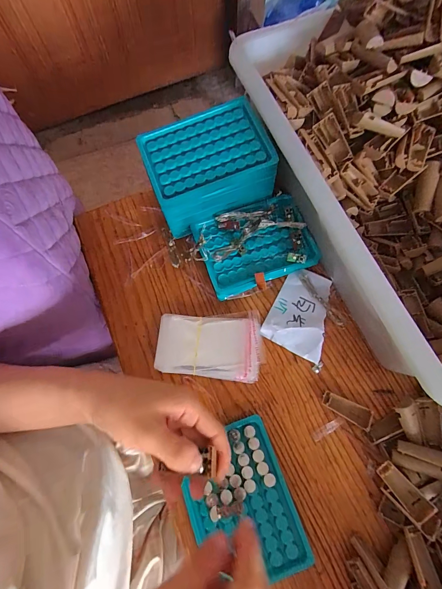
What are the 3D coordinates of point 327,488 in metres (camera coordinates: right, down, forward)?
(0.104, 0.189, 0.296)

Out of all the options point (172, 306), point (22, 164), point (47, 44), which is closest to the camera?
point (22, 164)

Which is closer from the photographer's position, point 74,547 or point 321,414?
point 74,547

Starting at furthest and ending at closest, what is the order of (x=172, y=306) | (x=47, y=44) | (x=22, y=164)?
1. (x=47, y=44)
2. (x=172, y=306)
3. (x=22, y=164)

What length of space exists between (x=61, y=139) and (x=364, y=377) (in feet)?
4.045

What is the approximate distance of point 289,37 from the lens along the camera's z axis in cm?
33.2

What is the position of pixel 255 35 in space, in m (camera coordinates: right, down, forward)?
(0.036, -0.273, 0.321)

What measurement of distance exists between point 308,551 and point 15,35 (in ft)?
4.581

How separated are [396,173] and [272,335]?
206 millimetres

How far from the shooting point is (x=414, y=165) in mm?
291

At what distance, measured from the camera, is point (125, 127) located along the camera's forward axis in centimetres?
109.6

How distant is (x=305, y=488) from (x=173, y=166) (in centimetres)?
35.2

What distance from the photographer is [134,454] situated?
34.9 centimetres

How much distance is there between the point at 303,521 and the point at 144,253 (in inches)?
13.13

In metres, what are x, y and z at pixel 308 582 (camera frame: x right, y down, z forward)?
(0.078, 0.259, 0.274)

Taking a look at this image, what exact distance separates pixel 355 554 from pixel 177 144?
0.434 metres

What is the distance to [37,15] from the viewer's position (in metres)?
0.897

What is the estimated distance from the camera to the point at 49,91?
1.112m

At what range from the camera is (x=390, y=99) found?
0.931ft

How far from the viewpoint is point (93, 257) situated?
1.261 ft

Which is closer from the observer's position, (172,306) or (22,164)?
(22,164)

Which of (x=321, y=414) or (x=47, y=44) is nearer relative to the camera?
(x=321, y=414)

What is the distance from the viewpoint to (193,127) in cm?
33.5
